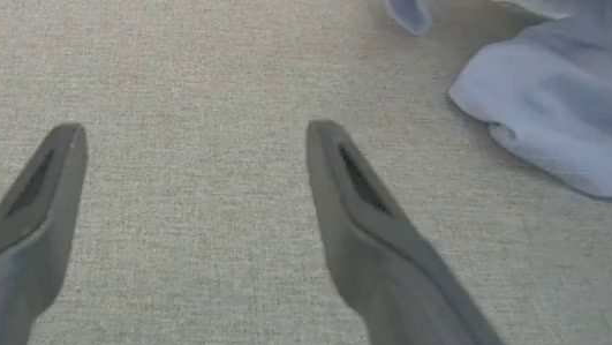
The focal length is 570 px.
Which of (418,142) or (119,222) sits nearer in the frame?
(119,222)

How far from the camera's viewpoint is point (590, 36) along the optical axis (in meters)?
0.284

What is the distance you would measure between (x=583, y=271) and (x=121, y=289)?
0.567 ft

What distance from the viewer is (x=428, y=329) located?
74mm

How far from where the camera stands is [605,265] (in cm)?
24.6

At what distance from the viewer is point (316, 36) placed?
0.314m

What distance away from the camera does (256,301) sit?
0.675 ft

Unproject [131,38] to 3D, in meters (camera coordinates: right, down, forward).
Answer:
(-0.092, -0.072, 0.286)

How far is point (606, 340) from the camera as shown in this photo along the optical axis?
0.227 meters

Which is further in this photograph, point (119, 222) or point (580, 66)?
point (580, 66)

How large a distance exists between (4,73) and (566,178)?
0.261 metres

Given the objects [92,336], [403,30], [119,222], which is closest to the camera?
[92,336]

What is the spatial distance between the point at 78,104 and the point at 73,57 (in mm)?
38

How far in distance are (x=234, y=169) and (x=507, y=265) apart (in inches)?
4.29

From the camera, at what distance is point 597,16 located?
0.286 metres

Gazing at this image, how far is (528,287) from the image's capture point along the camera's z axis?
233mm

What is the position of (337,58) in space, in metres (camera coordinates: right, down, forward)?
(0.016, -0.061, 0.303)

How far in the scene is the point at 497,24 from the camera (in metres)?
0.351

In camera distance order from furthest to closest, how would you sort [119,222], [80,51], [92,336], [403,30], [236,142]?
1. [403,30]
2. [80,51]
3. [236,142]
4. [119,222]
5. [92,336]

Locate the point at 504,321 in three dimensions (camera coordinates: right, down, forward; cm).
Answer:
(6.7, 5.0, 22.2)

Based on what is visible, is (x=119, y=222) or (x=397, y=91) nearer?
(x=119, y=222)

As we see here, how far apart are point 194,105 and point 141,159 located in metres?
0.042

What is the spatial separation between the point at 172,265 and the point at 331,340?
0.197 feet
